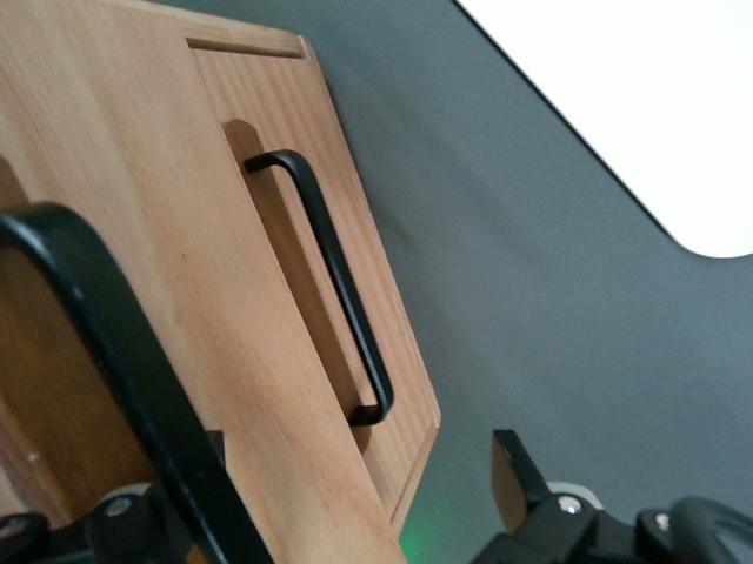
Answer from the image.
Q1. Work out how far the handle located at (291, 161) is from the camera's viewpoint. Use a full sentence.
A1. The depth at the handle located at (291, 161) is 23 cm.

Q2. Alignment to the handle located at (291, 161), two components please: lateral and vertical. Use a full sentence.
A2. The in-plane displacement between the gripper axis and the handle located at (291, 161) amounts to 4 cm to the left and 10 cm up.

